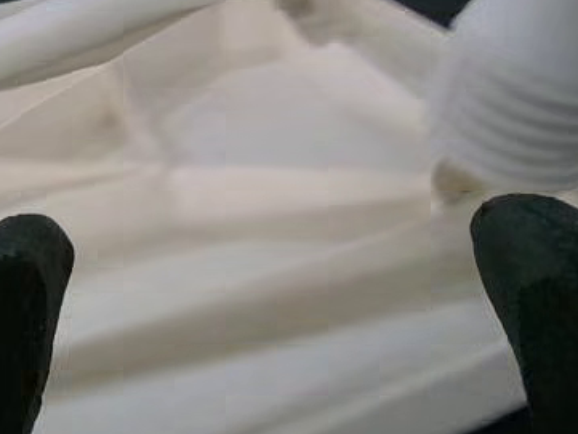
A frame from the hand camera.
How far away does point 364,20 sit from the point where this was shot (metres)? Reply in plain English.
Estimated at 0.392 m.

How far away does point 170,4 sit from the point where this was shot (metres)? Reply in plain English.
Estimated at 0.368 m.

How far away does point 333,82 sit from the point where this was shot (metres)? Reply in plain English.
Estimated at 0.346 m.

